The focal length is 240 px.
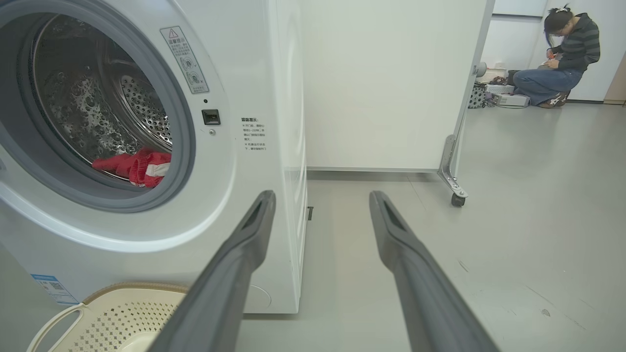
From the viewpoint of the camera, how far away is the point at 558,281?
2.030 ft

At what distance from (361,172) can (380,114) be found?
0.345 meters

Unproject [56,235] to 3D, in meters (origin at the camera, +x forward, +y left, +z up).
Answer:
(0.414, 0.463, -0.079)

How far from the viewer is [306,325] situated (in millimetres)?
538

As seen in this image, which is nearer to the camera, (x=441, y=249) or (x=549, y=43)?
(x=441, y=249)

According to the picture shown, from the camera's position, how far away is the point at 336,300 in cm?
59.2

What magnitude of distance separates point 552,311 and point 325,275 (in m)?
0.567

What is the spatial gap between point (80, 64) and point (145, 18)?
1.573ft

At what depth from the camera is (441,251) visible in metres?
0.734

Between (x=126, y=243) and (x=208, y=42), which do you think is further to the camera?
(x=126, y=243)

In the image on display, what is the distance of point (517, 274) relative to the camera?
65.1 cm

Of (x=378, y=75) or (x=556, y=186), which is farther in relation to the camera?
(x=556, y=186)

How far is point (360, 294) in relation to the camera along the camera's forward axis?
609 mm

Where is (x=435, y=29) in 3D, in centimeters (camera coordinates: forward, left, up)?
(74.8, -39.4, 52.0)

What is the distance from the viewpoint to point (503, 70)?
269.3 cm

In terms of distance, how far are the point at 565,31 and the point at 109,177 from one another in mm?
3526

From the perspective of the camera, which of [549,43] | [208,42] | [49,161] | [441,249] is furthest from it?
[549,43]

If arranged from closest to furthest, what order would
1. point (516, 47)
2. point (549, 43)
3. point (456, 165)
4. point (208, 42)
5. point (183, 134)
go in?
point (208, 42)
point (183, 134)
point (456, 165)
point (549, 43)
point (516, 47)

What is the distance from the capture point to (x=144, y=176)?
42.5cm

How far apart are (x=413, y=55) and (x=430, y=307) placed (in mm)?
928

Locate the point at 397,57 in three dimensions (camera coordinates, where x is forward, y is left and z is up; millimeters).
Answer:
(795, -287, 453)

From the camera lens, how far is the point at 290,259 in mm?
443

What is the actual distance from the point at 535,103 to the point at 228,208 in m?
3.248
